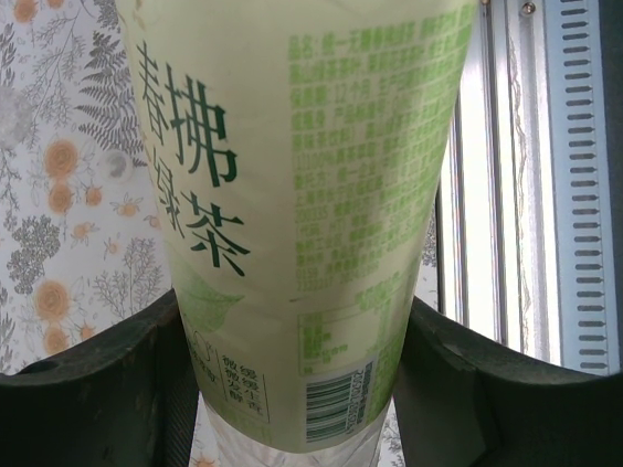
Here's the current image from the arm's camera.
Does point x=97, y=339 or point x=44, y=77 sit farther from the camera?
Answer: point x=44, y=77
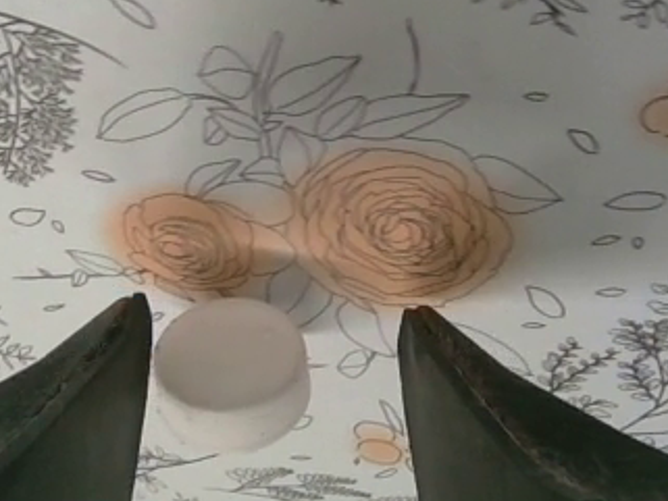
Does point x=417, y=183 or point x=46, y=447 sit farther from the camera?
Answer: point x=417, y=183
